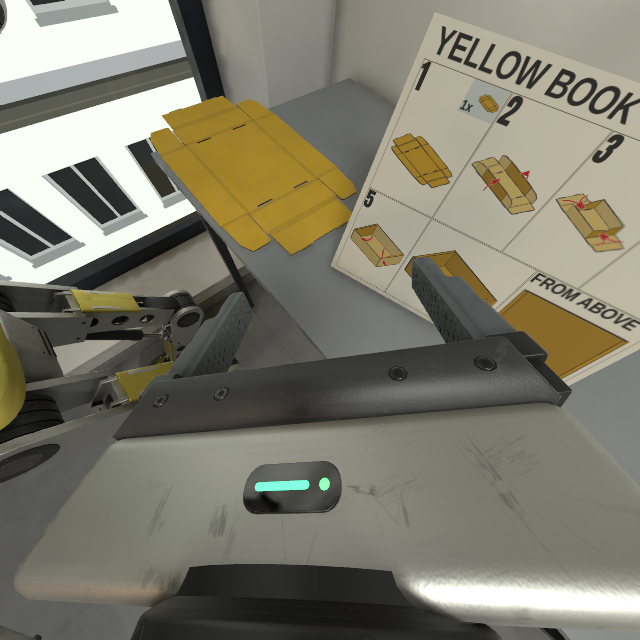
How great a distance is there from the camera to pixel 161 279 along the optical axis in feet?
3.515

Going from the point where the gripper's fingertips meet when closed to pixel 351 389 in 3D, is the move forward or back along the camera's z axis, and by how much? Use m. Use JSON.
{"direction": "back", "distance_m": 0.094}

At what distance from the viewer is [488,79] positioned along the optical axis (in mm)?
235

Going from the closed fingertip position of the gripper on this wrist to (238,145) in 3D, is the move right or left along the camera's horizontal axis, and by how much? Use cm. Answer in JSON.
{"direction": "left", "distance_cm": 19.5}

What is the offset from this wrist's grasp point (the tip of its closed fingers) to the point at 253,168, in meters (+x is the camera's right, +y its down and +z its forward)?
(-0.152, -0.317, 0.351)

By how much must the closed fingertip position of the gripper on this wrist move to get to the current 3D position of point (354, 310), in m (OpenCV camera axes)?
(0.056, 0.004, 0.241)

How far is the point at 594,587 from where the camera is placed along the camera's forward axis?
27mm

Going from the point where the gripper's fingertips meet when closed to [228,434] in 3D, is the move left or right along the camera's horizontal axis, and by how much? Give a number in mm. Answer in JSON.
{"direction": "left", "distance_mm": 26}

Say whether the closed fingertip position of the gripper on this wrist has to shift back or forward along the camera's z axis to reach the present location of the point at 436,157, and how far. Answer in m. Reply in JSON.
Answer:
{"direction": "forward", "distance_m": 0.131}

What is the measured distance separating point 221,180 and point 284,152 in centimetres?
16.6

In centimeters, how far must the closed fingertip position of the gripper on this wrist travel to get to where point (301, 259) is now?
29.1

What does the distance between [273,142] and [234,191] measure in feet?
0.602

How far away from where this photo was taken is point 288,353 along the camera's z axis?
1.143 metres

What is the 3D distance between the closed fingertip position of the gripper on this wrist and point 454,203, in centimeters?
26.2

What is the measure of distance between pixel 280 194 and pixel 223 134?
9.36 inches

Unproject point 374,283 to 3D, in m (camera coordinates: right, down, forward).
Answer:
(0.096, -0.065, 0.397)

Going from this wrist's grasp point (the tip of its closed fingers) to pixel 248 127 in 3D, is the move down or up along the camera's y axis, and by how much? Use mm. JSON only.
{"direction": "up", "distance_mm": 454}

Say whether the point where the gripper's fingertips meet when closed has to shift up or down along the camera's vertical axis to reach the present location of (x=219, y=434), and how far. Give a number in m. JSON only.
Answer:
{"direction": "down", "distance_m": 0.049}

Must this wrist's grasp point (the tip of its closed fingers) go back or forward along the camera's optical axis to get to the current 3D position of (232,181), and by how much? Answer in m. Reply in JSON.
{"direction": "forward", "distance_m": 0.332}

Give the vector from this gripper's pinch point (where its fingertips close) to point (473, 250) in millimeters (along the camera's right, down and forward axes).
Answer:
(210, -76, 161)
